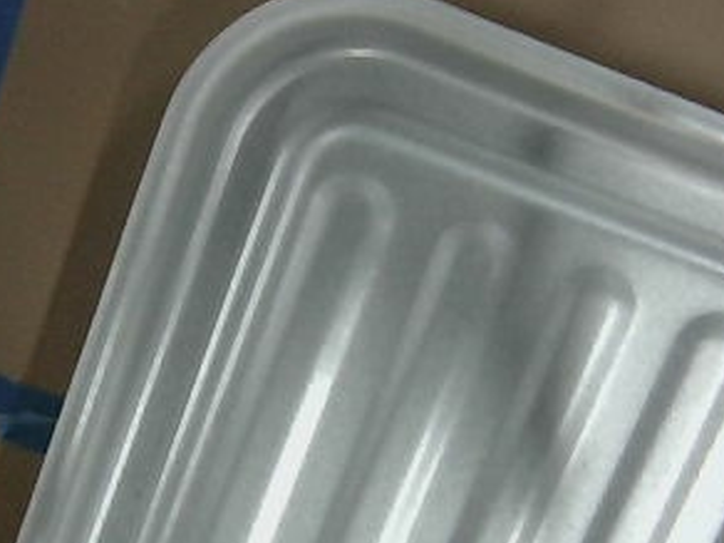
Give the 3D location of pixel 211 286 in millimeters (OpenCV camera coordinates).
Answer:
(-22, 2, 172)

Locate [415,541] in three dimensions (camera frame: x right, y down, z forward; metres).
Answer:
(0.008, 0.043, 0.180)

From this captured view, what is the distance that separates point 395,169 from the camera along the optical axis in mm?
171

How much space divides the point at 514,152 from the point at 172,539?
80mm

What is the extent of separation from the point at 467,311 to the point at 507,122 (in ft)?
0.094

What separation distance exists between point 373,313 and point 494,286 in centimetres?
1.9

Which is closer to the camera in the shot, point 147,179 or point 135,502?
point 147,179

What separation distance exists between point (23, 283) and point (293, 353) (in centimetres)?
4.2

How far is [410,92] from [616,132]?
3.1 cm

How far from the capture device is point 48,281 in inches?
6.90

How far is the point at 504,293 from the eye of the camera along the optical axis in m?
0.174

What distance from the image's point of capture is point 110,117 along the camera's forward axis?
172mm

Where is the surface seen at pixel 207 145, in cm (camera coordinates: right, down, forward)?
(-2.2, -1.8, 16.4)

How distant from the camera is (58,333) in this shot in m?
0.176

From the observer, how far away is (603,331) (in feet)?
0.574

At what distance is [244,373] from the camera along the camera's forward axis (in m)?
0.176

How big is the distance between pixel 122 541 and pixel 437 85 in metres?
0.086

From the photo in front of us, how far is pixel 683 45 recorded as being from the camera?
171 millimetres

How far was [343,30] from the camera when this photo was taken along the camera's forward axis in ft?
0.531
